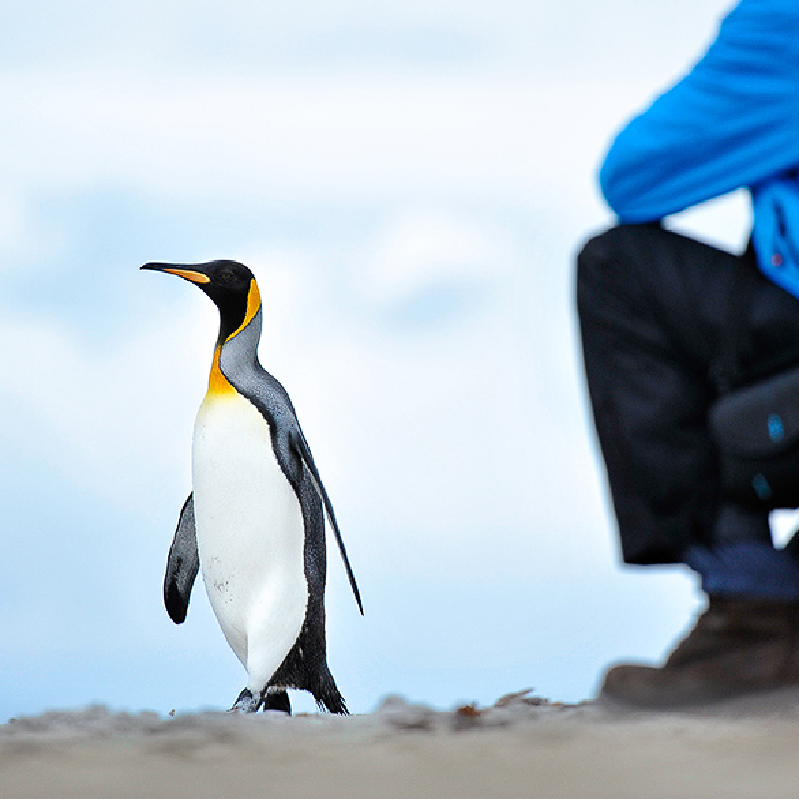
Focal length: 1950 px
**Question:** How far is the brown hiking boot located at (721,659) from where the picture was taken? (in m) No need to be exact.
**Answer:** 2.4 metres

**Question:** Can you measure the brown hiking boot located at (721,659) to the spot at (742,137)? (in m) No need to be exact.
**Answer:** 0.6 metres

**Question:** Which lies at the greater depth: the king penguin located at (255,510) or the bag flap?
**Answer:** the king penguin

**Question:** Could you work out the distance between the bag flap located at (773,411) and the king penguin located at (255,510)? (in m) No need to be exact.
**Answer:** 1.4 metres

